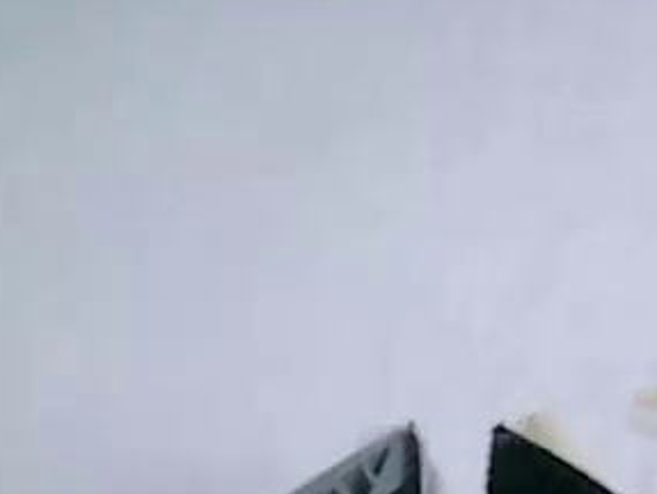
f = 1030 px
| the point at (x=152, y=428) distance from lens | 11 inches. |
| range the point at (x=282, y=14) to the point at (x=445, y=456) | 9 inches. |
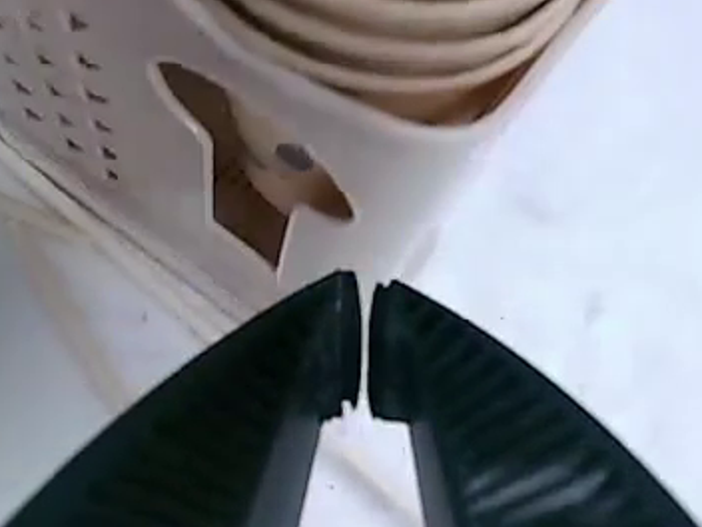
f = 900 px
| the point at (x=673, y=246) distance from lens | 13 inches. |
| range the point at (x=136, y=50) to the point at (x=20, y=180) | 5 inches. |
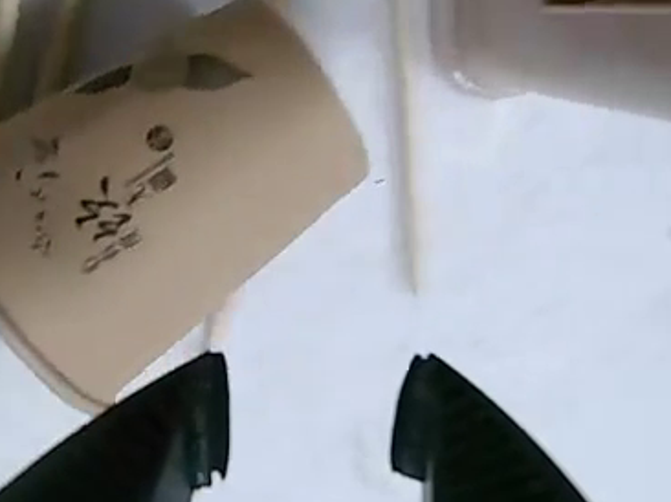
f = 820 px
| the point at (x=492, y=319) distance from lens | 11 inches. |
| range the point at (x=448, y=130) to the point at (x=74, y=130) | 5 inches. |
